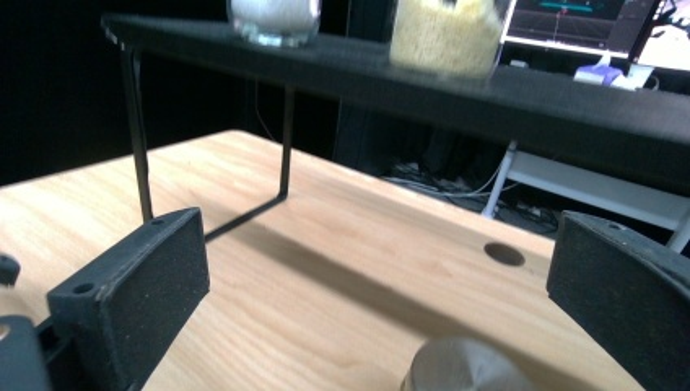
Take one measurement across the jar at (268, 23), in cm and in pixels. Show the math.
Real size ≈ 5.3 cm
Edge pixels: (233, 23), (318, 23)
Apparent size = 318 - 233 = 85 px
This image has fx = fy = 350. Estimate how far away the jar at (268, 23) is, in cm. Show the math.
Distance from the camera = focal length * real size / apparent size = 350 * 5.3 / 85 = 21.8 cm
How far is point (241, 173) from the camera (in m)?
0.544
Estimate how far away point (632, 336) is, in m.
0.069
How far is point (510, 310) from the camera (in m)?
0.348
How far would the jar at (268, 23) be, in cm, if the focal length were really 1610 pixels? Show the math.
Distance from the camera = focal length * real size / apparent size = 1610 * 5.3 / 85 = 100.4 cm
